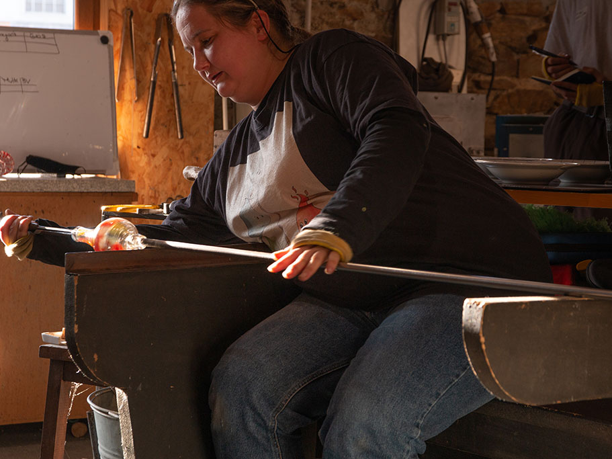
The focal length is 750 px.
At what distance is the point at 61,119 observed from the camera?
9.24 ft

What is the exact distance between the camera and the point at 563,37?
10.9 ft

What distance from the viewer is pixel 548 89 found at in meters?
4.31

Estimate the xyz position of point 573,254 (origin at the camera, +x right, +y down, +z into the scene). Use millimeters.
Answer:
(686, 64, 1924)

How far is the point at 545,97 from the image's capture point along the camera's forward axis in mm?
4305

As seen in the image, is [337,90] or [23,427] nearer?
[337,90]

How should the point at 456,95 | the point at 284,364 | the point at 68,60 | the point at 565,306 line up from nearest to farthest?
the point at 565,306 → the point at 284,364 → the point at 68,60 → the point at 456,95

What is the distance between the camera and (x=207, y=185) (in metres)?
1.58

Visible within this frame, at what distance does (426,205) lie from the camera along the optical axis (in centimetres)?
119

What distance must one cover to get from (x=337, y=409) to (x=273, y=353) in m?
0.16

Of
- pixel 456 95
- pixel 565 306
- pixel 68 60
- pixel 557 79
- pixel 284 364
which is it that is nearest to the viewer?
pixel 565 306

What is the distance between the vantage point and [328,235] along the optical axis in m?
0.95

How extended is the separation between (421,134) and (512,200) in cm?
25

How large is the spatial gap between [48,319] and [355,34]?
70.7 inches

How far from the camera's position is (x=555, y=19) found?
3.33 meters

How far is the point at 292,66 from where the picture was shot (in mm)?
1383

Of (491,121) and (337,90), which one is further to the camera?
(491,121)

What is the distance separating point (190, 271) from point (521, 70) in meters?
3.47

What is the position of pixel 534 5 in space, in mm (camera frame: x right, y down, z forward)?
(1296, -1269, 4249)

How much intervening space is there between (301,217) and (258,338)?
0.80 ft

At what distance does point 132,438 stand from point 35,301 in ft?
5.34

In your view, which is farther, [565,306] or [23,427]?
[23,427]

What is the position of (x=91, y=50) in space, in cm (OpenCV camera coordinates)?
(-83, -70, 288)
